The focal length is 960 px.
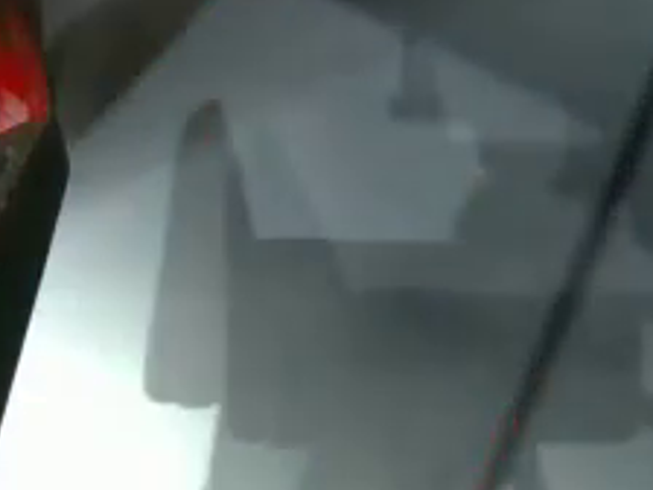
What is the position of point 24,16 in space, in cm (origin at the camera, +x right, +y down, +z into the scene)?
(-6.3, -4.9, 20.3)

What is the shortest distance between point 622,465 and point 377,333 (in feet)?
0.179

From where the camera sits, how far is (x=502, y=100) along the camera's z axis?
0.201 meters

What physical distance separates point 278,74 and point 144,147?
32 mm

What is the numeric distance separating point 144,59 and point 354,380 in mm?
80

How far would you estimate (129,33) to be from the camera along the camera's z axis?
203mm

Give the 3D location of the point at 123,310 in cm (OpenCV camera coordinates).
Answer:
(-4.0, 1.3, 19.4)

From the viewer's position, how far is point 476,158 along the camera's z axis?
199 millimetres

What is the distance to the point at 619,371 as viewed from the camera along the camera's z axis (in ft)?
0.632

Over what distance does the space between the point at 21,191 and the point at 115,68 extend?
0.098 meters

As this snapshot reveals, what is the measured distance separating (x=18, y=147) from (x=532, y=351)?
4.57 inches

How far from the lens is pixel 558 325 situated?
0.194 m

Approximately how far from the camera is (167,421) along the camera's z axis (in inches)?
7.51

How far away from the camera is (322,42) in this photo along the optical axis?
20.3 cm

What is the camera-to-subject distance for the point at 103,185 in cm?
19.8

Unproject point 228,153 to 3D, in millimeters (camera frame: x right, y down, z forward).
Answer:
(-20, -19, 199)

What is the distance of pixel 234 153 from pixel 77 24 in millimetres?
44

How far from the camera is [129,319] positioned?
0.194 m
